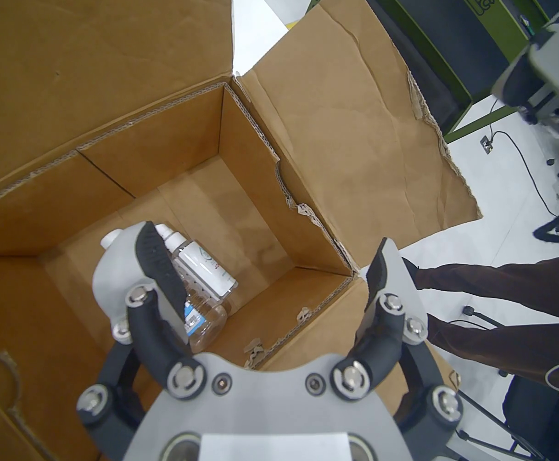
Please give distance of the surface at (224, 112) from the surface at (209, 237). Use centimeters. Roughly is fine. Digits only.
=> 18
Is the surface at (477, 389) set back farther from the camera than the surface at (224, 112)? (yes/no)
=> Yes.
how about the surface at (242, 358), is it farther than 12 cm from the camera
(yes/no)
=> Yes.
Going by depth from the camera, is the surface at (379, 290) the nearer one relative to the surface at (226, 214)? (yes/no)
=> Yes.
Estimate how far from the lens the surface at (209, 237) is. Use centimeters. Roughly is fine. Digits only.
=> 34
depth of the surface at (43, 108)
Use centimeters. Roughly is fine. Digits only.
=> 13
Distance, the surface at (477, 389) to the surface at (242, 358) (centimeters)? Roughly is fine. Digits only.
=> 183
